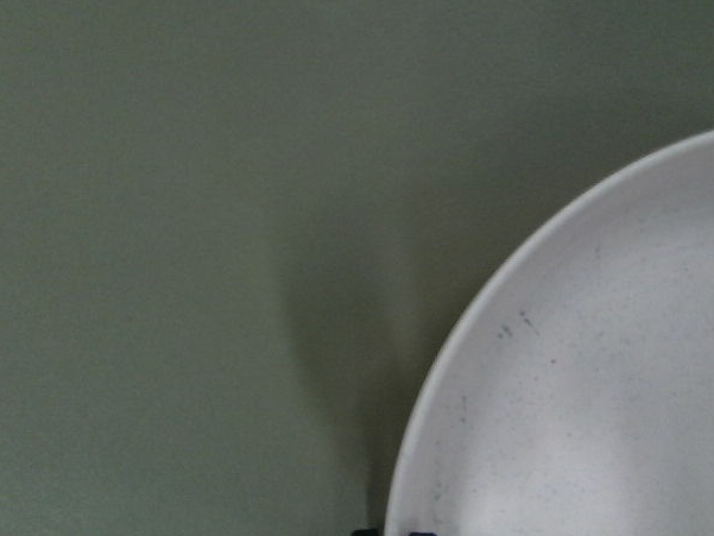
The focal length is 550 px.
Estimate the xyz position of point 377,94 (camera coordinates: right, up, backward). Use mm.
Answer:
(6, 48, -153)

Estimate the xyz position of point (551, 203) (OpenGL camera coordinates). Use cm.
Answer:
(5.8, 1.9, -16.4)

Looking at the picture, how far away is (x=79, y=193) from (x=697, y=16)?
0.186 metres

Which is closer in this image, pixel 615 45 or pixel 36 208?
pixel 36 208

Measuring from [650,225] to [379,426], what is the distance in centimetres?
9.5

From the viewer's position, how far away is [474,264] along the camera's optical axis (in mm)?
162

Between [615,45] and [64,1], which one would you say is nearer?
[64,1]

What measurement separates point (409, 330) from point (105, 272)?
85 millimetres

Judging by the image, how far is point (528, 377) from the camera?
0.156 metres

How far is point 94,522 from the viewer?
15.0 cm

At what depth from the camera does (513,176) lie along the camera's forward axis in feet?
0.530

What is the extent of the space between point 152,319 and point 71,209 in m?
0.035

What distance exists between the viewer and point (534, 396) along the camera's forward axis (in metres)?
0.156

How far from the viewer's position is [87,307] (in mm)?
146

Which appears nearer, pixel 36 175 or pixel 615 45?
pixel 36 175

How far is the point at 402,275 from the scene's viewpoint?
159 mm

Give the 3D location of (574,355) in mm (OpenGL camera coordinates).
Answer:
(62, -25, -157)

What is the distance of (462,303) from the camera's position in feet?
0.534

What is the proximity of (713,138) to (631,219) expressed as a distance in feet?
0.089

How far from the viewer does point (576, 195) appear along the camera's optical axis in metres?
0.165
